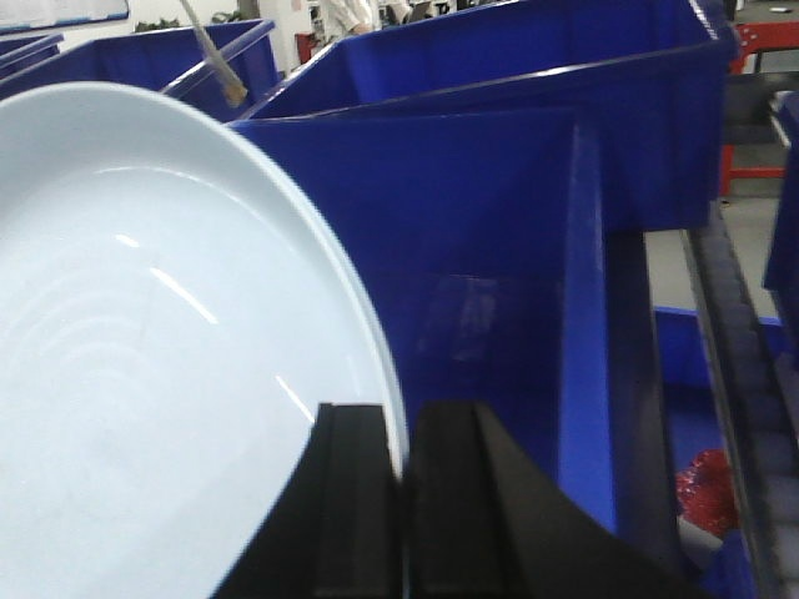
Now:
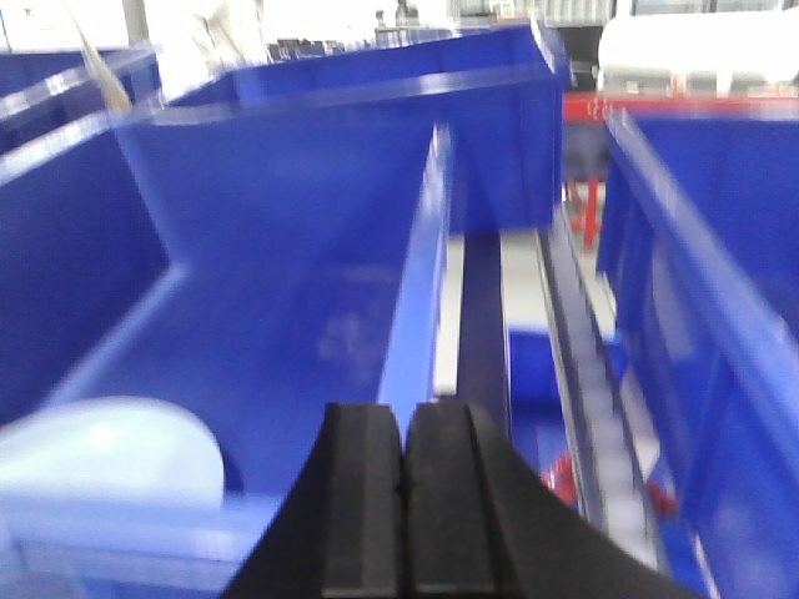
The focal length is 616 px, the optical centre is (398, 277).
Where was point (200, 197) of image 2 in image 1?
[318, 196]
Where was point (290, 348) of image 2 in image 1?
[413, 362]
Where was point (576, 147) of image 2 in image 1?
[722, 107]
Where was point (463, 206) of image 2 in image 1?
[599, 200]
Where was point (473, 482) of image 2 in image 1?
on the gripper
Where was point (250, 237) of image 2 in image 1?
[368, 235]
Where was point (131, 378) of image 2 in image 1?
hidden
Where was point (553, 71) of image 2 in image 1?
[717, 48]
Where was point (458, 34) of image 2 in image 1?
out of view
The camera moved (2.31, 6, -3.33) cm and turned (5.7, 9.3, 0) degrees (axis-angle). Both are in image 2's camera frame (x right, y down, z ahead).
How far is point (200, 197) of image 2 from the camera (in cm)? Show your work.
Match in image 1: (318, 196)
Lens distortion: small
Corrected for the turn = (318, 196) rotated by (-5.7, -9.3, 0) degrees = (214, 256)
Shift in y = 256 − 197 = 59 px
Pixels from centre = 256 − 277 = -21 px
Depth = (focal length × move down − pixels from centre × move ahead) / shift = (616 × 6 − (-21) × (-3.33)) / 59 = (3696 − 69.93) / 59 = 3626.07 / 59 = 61.5 cm
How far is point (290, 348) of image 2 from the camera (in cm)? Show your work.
Match in image 1: (413, 362)
Lens distortion: small
Corrected for the turn = (413, 362) rotated by (-5.7, -9.3, 0) degrees = (312, 427)
Shift in y = 427 − 348 = 79 px
Pixels from centre = 427 − 277 = 150 px
Depth = (focal length × move down − pixels from centre × move ahead) / shift = (616 × 6 − 150 × (-3.33)) / 79 = (3696 − (-499.5)) / 79 = 4195.5 / 79 = 53.1 cm
